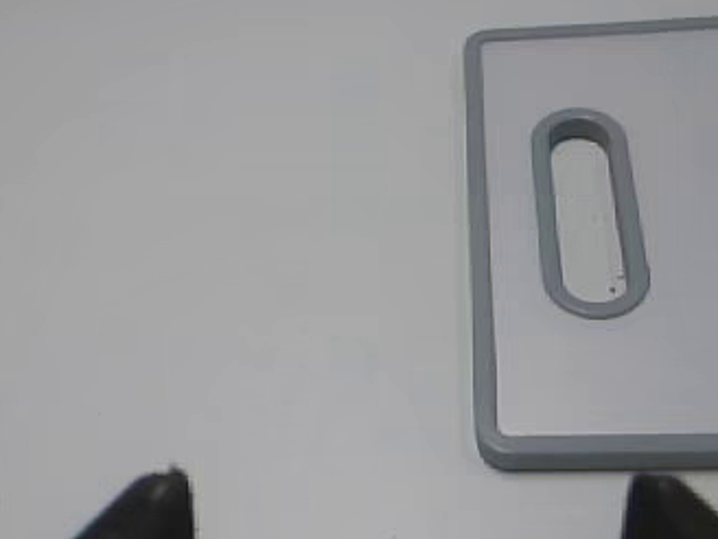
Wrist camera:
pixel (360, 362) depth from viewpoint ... 40.2 cm
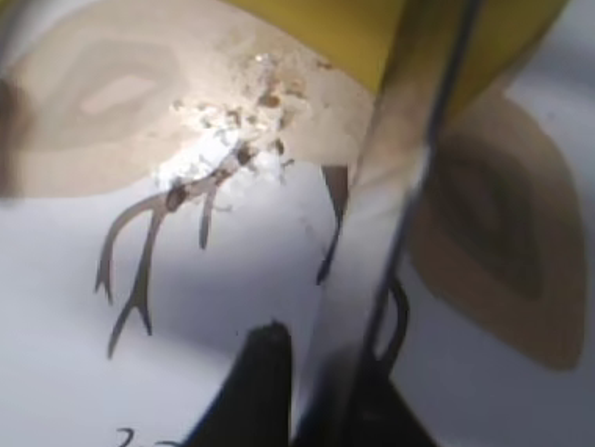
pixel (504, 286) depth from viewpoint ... 16.7 cm
